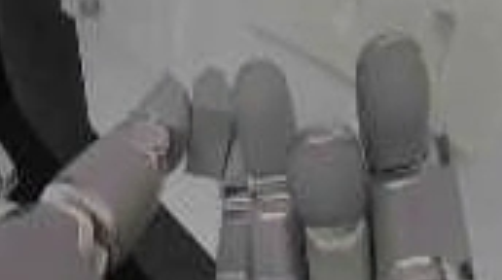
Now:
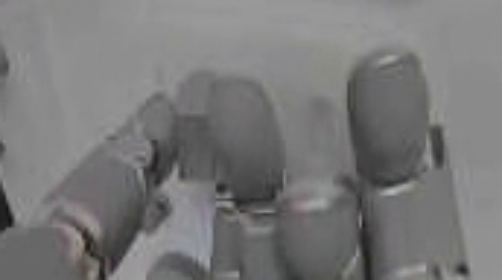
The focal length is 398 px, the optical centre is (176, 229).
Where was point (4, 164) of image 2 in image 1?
[98, 23]
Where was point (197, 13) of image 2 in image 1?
out of view
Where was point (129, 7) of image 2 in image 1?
out of view
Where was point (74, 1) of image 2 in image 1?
out of view
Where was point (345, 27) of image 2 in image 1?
out of view
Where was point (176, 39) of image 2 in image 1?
out of view
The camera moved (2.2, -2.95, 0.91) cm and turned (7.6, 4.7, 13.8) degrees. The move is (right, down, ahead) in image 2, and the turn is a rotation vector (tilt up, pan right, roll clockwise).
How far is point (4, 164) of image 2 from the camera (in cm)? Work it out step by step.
In image 1: (98, 23)
Lens distortion: too large to triangulate
Depth ≈ 30.1 cm
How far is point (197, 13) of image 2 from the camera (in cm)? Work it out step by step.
In image 1: out of view, so can't triangulate
Depth ≈ 12.9 cm
